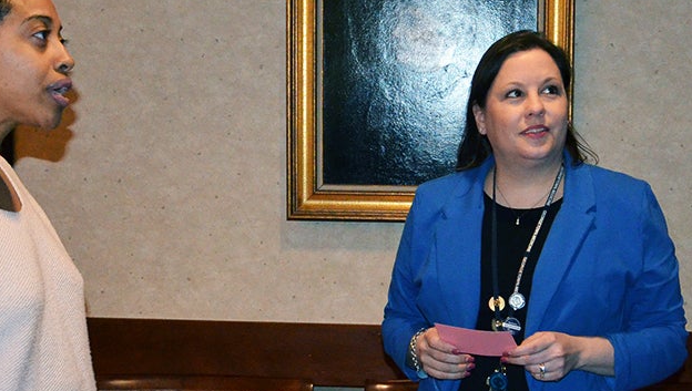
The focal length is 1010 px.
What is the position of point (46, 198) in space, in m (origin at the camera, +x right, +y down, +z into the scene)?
(-1.09, 0.01, 3.80)

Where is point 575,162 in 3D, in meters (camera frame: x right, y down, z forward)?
(0.63, -0.09, 2.74)

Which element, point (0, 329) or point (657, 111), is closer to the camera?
point (0, 329)

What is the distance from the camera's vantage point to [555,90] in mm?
2663

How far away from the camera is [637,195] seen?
103 inches

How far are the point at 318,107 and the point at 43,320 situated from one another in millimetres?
1840

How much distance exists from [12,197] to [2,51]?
29cm

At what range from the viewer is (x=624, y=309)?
2639 mm

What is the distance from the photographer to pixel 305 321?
3723mm

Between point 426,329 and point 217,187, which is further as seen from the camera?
point 217,187

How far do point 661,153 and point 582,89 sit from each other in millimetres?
363

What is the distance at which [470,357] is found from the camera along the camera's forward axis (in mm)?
2500

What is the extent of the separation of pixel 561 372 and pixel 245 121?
5.67ft

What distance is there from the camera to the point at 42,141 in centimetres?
379

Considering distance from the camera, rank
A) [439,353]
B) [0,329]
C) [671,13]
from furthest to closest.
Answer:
[671,13], [439,353], [0,329]

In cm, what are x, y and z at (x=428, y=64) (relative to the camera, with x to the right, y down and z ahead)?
(29, -46, 358)

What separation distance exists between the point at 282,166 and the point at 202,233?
38 centimetres

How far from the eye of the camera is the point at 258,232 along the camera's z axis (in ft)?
12.2

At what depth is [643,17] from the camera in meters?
3.50

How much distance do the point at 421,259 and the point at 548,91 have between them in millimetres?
571

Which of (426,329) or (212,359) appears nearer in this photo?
(426,329)

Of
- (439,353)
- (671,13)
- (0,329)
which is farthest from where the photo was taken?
(671,13)

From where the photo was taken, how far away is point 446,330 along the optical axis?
94.9 inches
